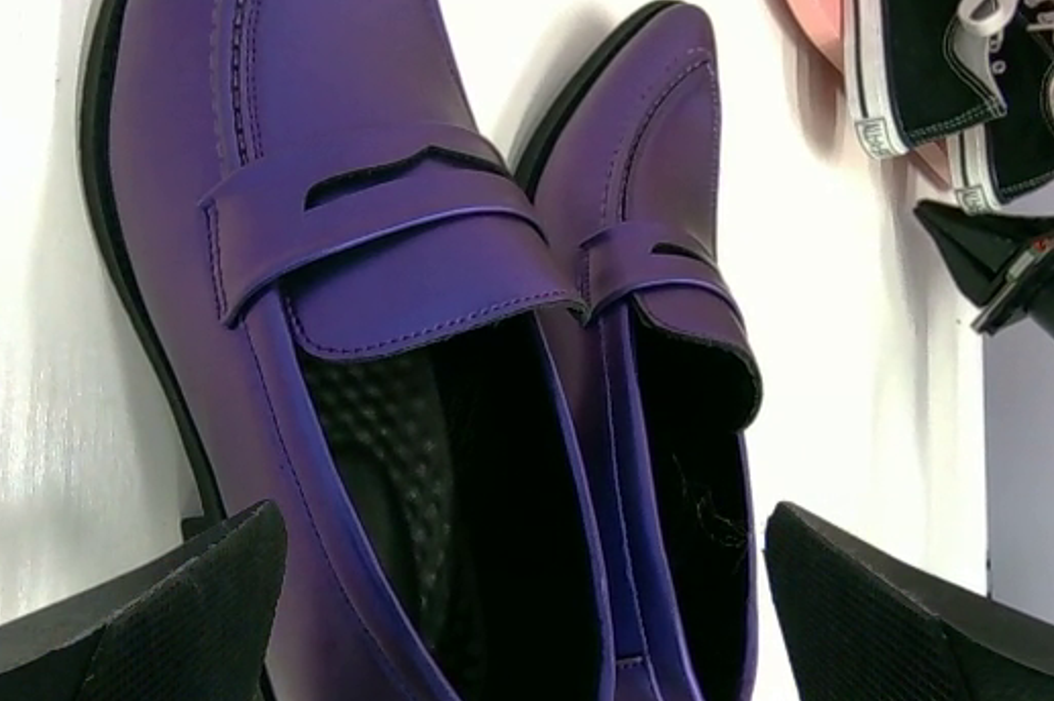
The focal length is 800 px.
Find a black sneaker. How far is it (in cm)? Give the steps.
Position in the image: (918, 76)
Endpoints: (844, 49), (987, 44)
Size in the image = √((987 - 844)² + (49 - 44)²) = 143 px
Physical size ≈ 8.0 cm
Distance = focal length · physical size / size in the image = 800 · 8.0 / 143 = 44.8 cm
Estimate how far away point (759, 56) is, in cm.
46.7
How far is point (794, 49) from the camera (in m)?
0.498
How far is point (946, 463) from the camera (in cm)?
65.0
